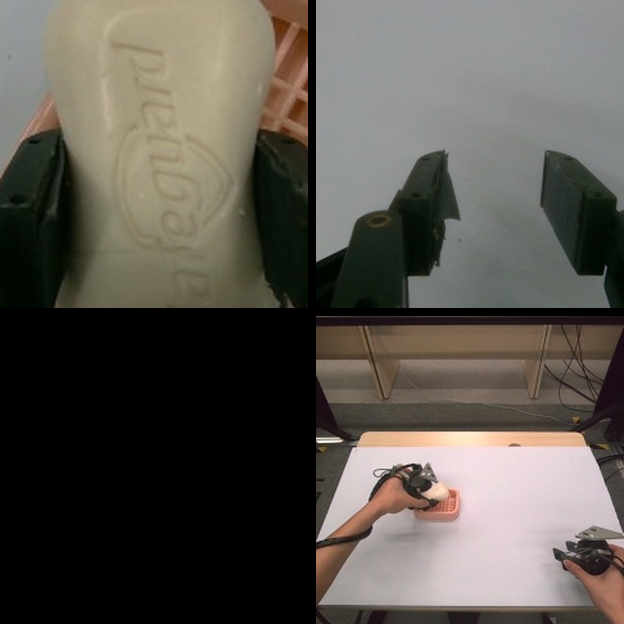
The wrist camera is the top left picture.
Question: Work out how far the soap at [159, 70] is from the camera's viewpoint.
A: 80 mm B: 10 mm C: 19 mm D: 39 mm
Answer: A

Question: The point at [9, 185] is how far from the camera?
A: 39 mm B: 75 mm
Answer: B

Question: how far the soap at [159, 70] from the point at [9, 185]
A: 33 mm B: 21 mm C: 13 mm
Answer: A

Question: Checking: how far is the point at [243, 267] from my camera right now?
A: 82 mm B: 174 mm C: 39 mm
Answer: A

Question: Camera distance of the point at [263, 41]?
A: 88 mm B: 55 mm
Answer: A

Question: Of the point at [87, 60] and the point at [11, 77], which has the smaller depth?
A: the point at [87, 60] B: the point at [11, 77]
Answer: A

